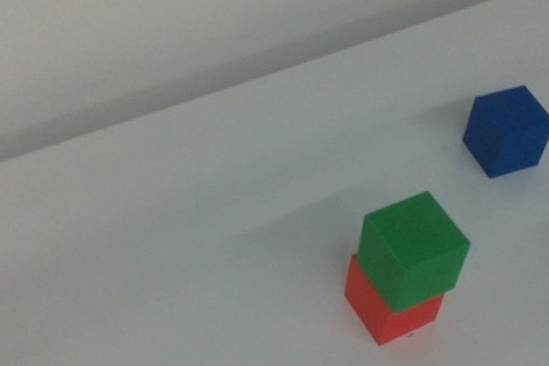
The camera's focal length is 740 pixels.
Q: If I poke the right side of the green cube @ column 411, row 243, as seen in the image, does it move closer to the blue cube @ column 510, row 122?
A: No.
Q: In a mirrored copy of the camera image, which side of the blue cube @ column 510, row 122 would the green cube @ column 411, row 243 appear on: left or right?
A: Right.
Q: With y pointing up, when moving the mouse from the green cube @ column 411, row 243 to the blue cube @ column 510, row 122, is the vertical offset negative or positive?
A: Positive.
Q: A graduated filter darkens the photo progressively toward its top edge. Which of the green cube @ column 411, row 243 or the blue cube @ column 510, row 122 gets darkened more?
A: The blue cube.
